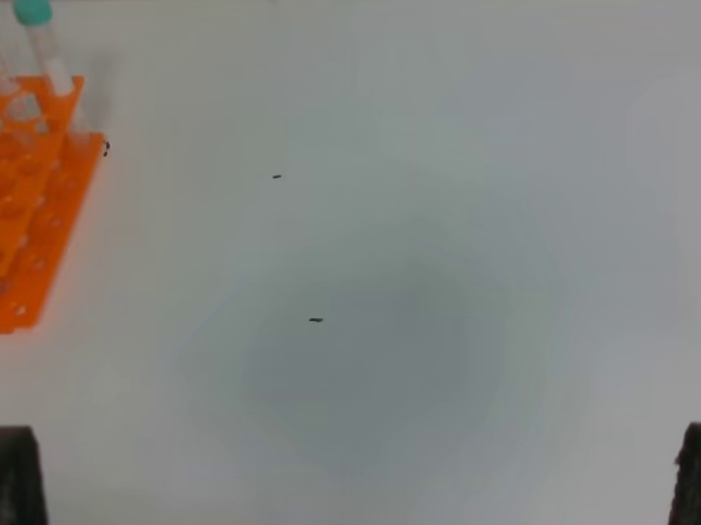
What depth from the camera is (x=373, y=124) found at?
0.587 meters

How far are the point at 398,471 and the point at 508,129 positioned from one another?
0.901 feet

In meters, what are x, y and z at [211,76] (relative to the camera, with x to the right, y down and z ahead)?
(-0.105, -0.141, 0.629)

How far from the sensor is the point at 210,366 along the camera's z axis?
449mm

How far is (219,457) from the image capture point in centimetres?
41.3

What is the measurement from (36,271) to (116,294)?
0.162 feet

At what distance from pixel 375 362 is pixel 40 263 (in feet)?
0.685

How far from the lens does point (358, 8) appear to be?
68.8 cm

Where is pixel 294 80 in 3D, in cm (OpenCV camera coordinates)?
(-4.2, -13.6, 62.3)

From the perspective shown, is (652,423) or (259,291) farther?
(259,291)

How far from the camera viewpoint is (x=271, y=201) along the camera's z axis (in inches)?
21.10

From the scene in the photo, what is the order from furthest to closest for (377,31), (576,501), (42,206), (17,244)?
(377,31)
(42,206)
(17,244)
(576,501)

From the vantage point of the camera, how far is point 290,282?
49.0cm

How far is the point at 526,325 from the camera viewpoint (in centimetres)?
46.5

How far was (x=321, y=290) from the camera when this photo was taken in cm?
48.5

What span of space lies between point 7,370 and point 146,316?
79 millimetres

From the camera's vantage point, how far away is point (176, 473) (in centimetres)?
40.7

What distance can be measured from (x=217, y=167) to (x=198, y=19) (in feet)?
0.608

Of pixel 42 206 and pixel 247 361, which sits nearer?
pixel 247 361

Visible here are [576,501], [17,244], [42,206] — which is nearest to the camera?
[576,501]

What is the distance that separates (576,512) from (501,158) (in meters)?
0.252

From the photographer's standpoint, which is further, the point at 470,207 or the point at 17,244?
the point at 470,207

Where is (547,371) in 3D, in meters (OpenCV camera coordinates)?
(0.105, 0.058, 0.444)
